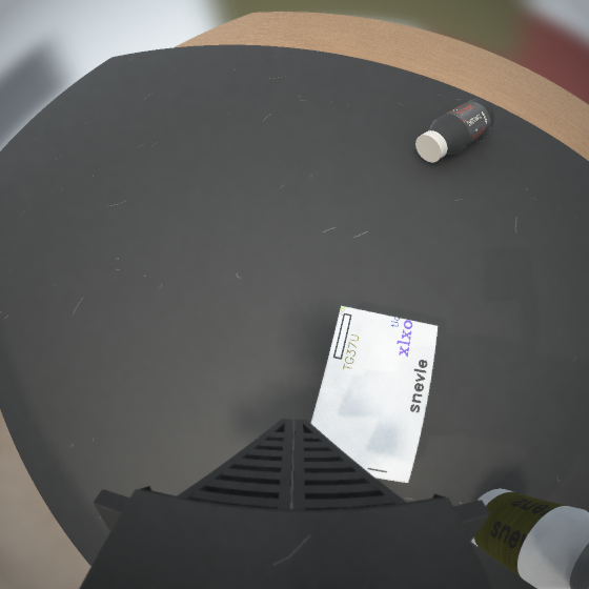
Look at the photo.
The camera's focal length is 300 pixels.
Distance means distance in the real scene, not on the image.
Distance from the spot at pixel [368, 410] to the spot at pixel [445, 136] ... 0.255 meters
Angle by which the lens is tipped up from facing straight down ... 25 deg
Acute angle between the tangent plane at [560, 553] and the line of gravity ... 22 deg
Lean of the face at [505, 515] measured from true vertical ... 0 deg
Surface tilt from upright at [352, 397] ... 90 deg
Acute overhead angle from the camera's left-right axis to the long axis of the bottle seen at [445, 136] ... 40 deg
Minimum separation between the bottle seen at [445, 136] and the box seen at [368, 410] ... 0.174 meters
